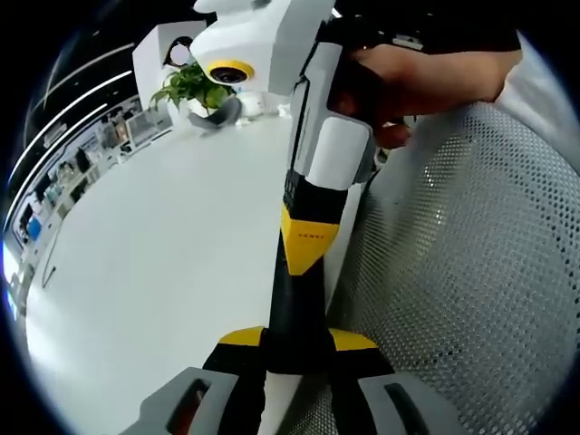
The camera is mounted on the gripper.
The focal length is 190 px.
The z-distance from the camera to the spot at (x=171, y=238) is 7.6 inches.
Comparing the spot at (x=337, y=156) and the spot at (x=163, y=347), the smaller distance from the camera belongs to the spot at (x=337, y=156).
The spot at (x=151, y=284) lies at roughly 6.0 inches from the camera.
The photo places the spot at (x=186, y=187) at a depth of 10.7 inches.
